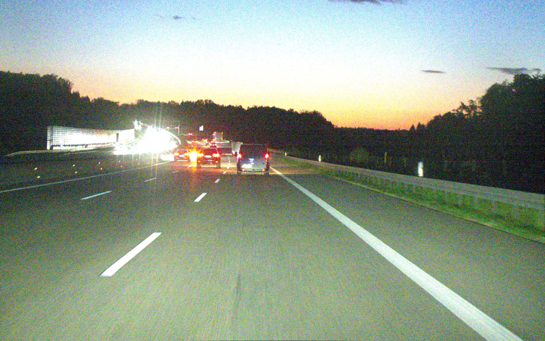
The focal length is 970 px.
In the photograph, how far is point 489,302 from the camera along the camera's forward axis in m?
10.2

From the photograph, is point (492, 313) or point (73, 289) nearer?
point (492, 313)

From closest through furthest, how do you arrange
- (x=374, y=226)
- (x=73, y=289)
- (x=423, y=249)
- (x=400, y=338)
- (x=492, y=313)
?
1. (x=400, y=338)
2. (x=492, y=313)
3. (x=73, y=289)
4. (x=423, y=249)
5. (x=374, y=226)

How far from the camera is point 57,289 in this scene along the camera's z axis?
10654mm

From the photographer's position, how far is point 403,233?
61.4 ft

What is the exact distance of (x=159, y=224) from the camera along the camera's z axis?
20311 mm

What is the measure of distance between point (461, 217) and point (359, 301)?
1425cm

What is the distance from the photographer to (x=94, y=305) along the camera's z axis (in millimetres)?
9557

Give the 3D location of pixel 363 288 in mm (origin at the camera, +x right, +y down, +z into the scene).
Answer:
(1063, 1381, 11136)

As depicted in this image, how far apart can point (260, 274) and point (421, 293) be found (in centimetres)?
245

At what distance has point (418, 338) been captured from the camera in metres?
8.16

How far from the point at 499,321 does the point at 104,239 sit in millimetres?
9039

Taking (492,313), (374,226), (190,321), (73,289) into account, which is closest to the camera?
(190,321)

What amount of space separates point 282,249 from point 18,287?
18.3 feet

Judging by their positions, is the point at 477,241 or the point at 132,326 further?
the point at 477,241

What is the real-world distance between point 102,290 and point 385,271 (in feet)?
13.2

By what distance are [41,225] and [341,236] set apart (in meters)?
5.96

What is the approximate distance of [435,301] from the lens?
10.2 metres

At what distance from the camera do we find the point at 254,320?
8.88 metres

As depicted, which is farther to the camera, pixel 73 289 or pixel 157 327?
pixel 73 289

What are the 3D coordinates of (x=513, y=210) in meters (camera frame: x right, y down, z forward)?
(5.93, 1.06, 23.69)

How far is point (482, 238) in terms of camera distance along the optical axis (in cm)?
1798

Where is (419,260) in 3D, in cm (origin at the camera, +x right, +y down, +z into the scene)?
(219, 136, 1425)
